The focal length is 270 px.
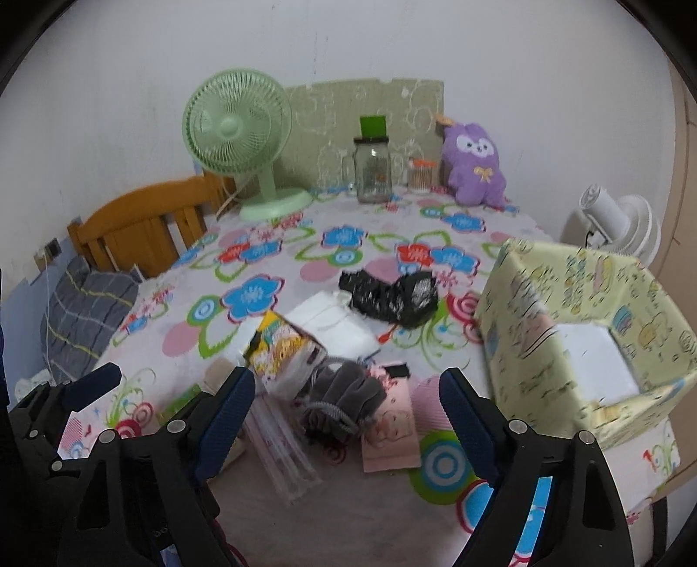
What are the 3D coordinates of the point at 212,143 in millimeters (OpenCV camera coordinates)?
(-243, -281, 383)

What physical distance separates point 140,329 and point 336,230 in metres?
0.35

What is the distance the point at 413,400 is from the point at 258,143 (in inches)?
18.02

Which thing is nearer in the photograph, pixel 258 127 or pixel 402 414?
pixel 402 414

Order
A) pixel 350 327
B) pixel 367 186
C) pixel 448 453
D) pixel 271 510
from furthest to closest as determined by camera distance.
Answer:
1. pixel 367 186
2. pixel 350 327
3. pixel 448 453
4. pixel 271 510

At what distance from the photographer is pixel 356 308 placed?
0.28 m

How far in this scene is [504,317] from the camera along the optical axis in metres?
0.17

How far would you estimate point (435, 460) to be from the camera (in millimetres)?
156

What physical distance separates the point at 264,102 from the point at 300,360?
0.42 m

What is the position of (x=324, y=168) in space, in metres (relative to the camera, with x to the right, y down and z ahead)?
(-0.055, -0.332, 0.625)

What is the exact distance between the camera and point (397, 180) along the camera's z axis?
2.064 feet

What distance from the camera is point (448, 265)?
337 mm

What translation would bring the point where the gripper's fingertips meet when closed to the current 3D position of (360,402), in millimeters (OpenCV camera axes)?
(8, 30, 35)

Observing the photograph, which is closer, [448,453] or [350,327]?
[448,453]

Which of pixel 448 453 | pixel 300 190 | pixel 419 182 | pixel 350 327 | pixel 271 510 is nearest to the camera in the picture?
pixel 271 510

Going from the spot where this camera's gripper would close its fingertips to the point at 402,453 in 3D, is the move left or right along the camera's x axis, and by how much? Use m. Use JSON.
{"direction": "right", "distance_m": 0.037}

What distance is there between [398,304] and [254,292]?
0.609 feet

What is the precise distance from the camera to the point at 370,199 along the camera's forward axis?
52.7cm

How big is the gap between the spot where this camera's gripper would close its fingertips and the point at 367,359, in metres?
0.11

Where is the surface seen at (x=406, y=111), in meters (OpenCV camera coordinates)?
(0.143, -0.446, 0.512)

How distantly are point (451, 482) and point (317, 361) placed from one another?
0.433 ft

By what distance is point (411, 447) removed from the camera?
16.1cm

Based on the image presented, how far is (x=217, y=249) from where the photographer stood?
0.45 m

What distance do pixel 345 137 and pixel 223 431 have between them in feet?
2.17

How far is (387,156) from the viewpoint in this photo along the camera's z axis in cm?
48.1

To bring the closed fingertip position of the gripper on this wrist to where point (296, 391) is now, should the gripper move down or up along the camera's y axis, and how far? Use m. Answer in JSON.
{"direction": "down", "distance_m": 0.031}
